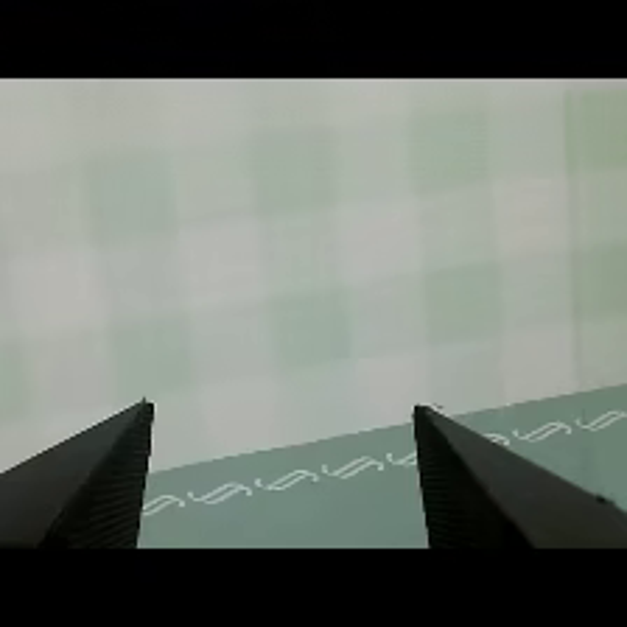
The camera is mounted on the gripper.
Report the depth value at the surface at (71, 379).
32.2 cm
Is it more than 10 cm from the camera to the surface at (502, 233)?
yep
Give me the range from the camera to the surface at (370, 264).
32.8 cm
How far away from the viewer does the surface at (239, 191) sit?
31.4 cm
In this picture, how far from the camera is the surface at (158, 155)?
30.7 cm
